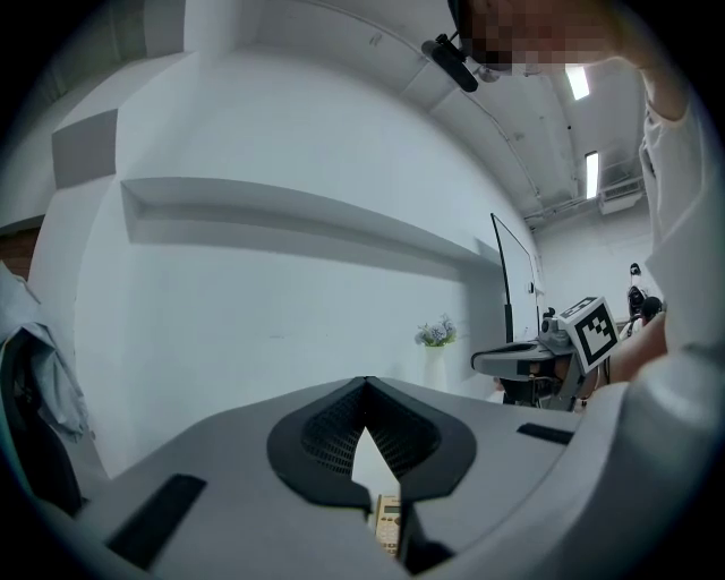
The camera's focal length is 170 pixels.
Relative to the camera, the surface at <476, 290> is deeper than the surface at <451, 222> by 33.1 cm.
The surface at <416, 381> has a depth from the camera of 77.3 cm.
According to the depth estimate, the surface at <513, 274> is 88.8 cm from the camera.
